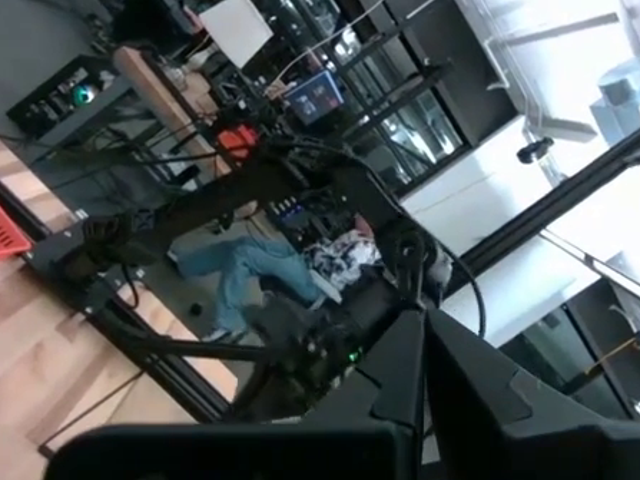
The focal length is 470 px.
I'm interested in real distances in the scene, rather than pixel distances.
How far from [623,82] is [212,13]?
7.442 feet

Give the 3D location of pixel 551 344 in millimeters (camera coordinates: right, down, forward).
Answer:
(2270, 1025, 4262)

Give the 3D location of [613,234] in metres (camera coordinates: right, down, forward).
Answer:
(2.449, -0.050, 3.585)

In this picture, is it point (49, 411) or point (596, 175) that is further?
point (596, 175)

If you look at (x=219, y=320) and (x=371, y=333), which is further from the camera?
(x=219, y=320)

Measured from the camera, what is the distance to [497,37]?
4658 millimetres

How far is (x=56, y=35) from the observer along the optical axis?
155.35 inches

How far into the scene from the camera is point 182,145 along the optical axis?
1.946 metres

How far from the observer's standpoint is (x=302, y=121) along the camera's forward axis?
3.482 m

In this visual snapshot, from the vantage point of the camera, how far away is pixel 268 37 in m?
2.132

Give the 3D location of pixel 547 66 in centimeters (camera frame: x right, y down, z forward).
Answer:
(214.4, -163.7, 415.3)

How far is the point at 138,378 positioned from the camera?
0.749m

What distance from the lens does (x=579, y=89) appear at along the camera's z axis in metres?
3.884

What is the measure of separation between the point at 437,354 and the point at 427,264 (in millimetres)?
381

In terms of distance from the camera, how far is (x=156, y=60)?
213.8 cm

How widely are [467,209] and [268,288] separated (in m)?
2.961

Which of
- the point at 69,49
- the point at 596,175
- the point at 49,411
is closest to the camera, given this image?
the point at 49,411

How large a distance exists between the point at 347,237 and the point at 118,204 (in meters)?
1.223

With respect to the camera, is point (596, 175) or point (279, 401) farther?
point (596, 175)

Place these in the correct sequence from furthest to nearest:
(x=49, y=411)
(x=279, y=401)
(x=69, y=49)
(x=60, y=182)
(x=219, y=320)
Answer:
(x=69, y=49), (x=219, y=320), (x=60, y=182), (x=49, y=411), (x=279, y=401)

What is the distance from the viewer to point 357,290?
47.4 centimetres

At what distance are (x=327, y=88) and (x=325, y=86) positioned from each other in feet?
0.048

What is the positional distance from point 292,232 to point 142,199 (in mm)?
846
